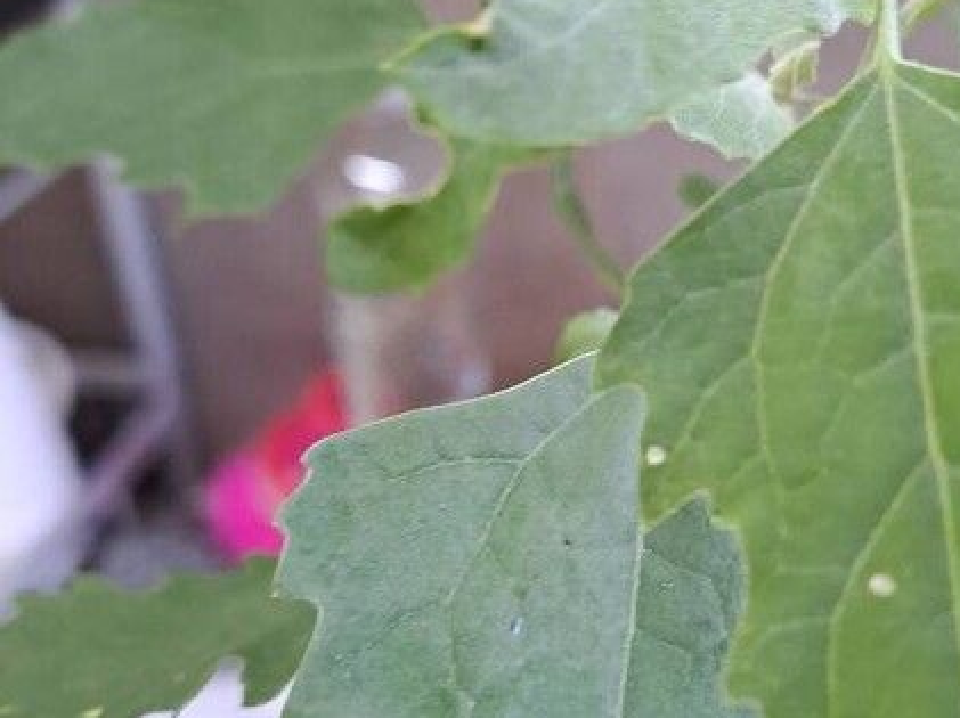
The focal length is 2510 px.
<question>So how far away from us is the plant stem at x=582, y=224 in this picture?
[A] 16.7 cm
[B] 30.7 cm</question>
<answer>B</answer>
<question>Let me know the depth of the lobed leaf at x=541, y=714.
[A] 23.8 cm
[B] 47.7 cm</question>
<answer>A</answer>
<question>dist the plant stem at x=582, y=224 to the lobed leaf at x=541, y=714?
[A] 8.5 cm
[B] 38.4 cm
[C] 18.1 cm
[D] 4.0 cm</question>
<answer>A</answer>
